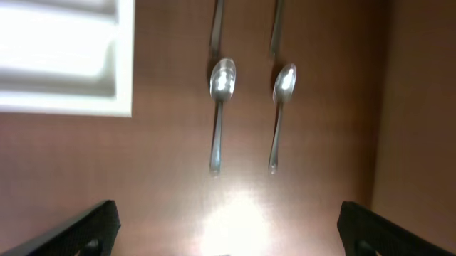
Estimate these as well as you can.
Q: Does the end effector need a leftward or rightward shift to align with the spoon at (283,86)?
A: right
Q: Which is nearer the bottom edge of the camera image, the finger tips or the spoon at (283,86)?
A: The finger tips
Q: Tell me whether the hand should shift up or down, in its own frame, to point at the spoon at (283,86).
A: Down
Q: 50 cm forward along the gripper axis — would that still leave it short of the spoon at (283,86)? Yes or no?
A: No
